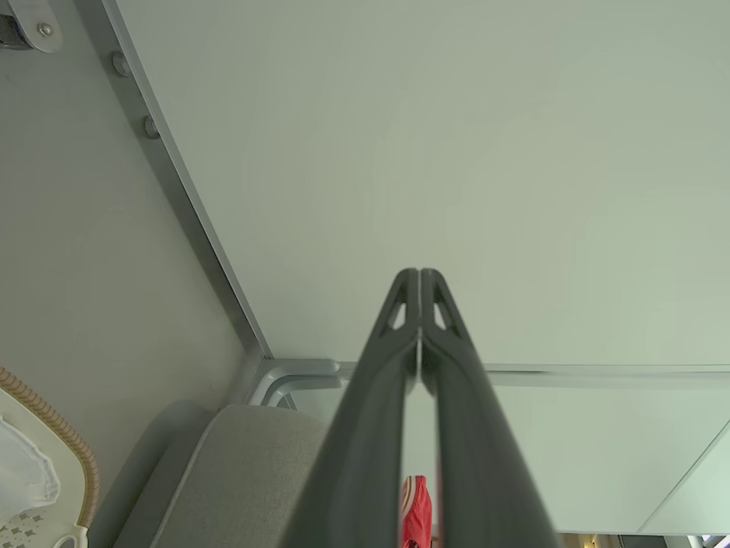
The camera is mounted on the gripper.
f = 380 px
Input: How far does the spot at pixel (683, 116) lie from the point of view of this shot, in centimeters? Number only.
Output: 44.6
Input: Can you tell if the spot at pixel (172, 238) is closer to the camera than the spot at pixel (364, 137)?
Output: no
Input: closer one? the spot at pixel (26, 440) / the spot at pixel (106, 88)
Output: spot at pixel (26, 440)
Input: depth from camera for the spot at pixel (341, 228)
In centimeters, please. Number only.
Output: 67.5
